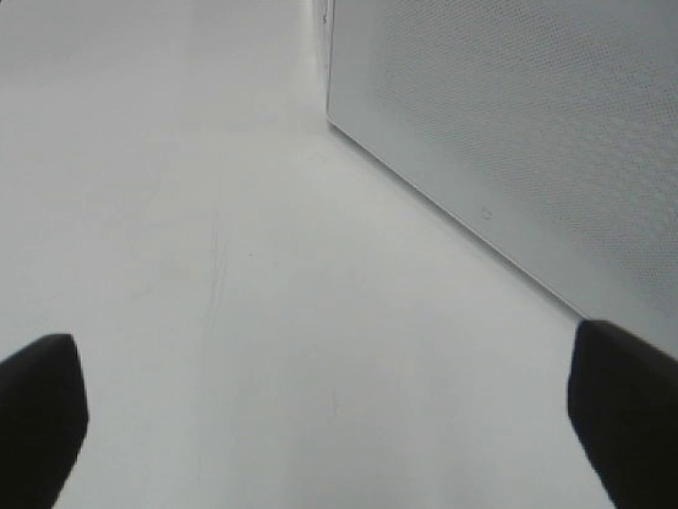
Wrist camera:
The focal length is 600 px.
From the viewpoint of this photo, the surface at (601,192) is 14.0 inches away.
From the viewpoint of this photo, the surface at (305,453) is 14.4 inches away.
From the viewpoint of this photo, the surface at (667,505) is 3.8 inches away.
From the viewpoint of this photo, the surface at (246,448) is 14.4 inches away.
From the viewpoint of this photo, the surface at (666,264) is 13.6 inches away.
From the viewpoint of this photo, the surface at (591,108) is 13.0 inches away.
